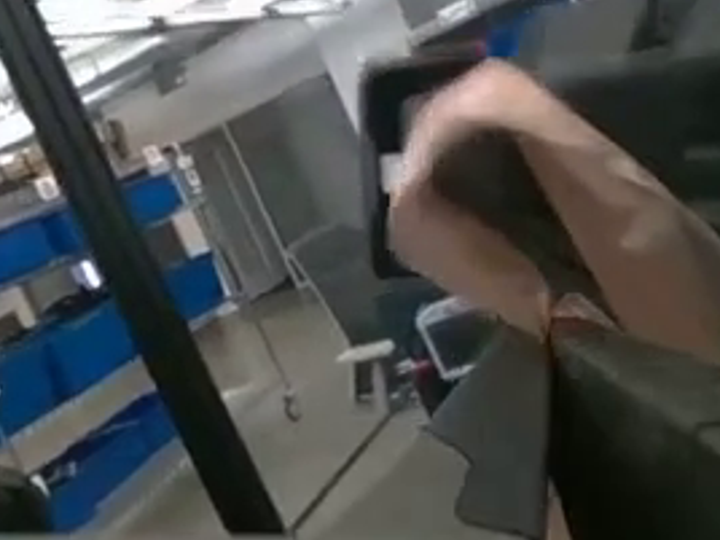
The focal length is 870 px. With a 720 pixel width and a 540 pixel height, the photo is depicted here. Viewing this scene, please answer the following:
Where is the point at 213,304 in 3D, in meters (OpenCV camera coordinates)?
(-0.780, 0.181, 4.885)

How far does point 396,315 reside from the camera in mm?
2820

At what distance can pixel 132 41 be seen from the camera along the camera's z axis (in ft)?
16.832

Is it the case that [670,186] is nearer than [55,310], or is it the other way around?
[670,186]

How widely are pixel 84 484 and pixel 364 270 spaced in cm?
167.1

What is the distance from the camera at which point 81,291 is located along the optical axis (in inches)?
159.50

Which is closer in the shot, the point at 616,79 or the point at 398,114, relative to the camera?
the point at 616,79

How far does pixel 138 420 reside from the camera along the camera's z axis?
13.441 ft

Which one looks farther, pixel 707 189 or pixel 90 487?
pixel 90 487

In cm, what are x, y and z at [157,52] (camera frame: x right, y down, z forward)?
(-120.0, -131.0, 527.8)

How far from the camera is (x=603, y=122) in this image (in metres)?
0.114

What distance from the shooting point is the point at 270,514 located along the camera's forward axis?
0.724m

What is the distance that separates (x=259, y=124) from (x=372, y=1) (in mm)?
1022

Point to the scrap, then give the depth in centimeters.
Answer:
(519, 184), 10.3 centimeters

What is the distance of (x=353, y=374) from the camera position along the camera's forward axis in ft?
10.668

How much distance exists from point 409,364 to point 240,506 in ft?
7.083

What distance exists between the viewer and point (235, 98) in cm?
530.1

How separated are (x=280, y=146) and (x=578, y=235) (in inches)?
208.26
